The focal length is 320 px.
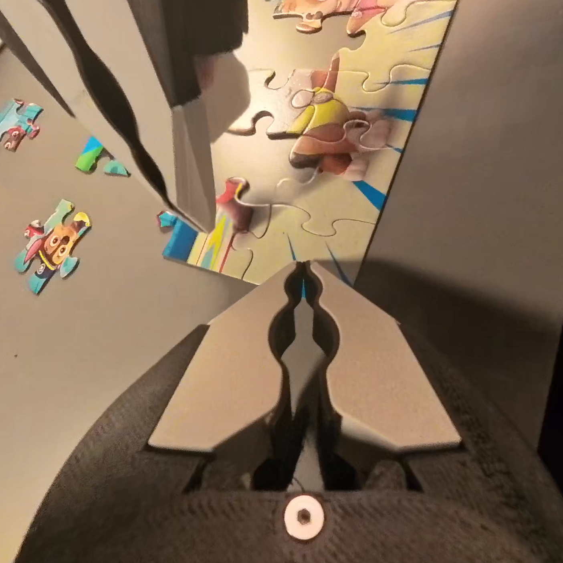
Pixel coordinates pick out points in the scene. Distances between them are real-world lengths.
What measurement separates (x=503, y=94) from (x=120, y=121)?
6.63 inches

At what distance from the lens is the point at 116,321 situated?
0.643 ft

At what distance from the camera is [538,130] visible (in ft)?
0.447

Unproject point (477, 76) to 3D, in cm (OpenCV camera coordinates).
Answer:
(9.6, -9.9, 15.6)

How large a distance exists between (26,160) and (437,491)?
1.189ft

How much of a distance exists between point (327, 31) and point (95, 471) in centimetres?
24.6

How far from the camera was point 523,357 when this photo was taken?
112mm

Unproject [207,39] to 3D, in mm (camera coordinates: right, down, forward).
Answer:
(-24, -80, 115)

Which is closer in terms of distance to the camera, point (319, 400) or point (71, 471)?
point (71, 471)

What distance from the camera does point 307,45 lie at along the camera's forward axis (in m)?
0.208

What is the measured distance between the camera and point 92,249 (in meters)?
0.225

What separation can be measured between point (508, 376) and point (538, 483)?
70mm

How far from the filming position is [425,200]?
14.6 cm

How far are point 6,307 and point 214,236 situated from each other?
0.166 m

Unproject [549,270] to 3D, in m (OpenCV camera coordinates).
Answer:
(0.105, -0.004, 0.117)

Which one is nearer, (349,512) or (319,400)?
(349,512)

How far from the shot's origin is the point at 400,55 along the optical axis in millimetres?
178

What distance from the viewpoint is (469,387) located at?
7.2cm

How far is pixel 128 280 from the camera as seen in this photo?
20.3 cm

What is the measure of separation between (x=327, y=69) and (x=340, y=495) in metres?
0.215
